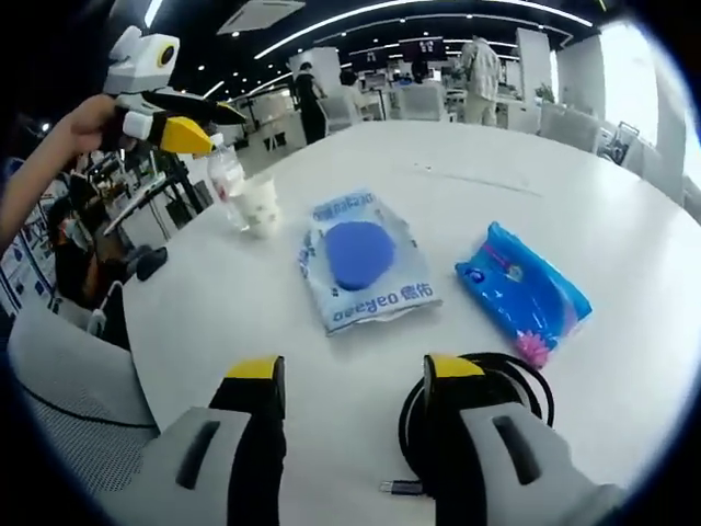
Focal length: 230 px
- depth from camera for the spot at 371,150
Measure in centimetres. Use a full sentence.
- The camera sees the spot at 371,150 at a depth of 58.8 centimetres.
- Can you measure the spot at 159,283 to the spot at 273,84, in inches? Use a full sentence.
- The actual distance between the spot at 159,283 and the spot at 273,84 is close to 230.8 inches.
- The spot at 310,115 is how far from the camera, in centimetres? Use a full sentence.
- The estimated depth of the spot at 310,115 from the camera is 303.1 centimetres.
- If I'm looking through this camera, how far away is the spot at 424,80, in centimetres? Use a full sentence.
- From the lens, the spot at 424,80 is about 185.1 centimetres away.
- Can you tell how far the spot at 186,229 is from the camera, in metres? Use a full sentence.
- Relative to the camera, the spot at 186,229 sits at a depth of 0.473 metres.
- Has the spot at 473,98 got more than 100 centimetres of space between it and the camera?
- Yep
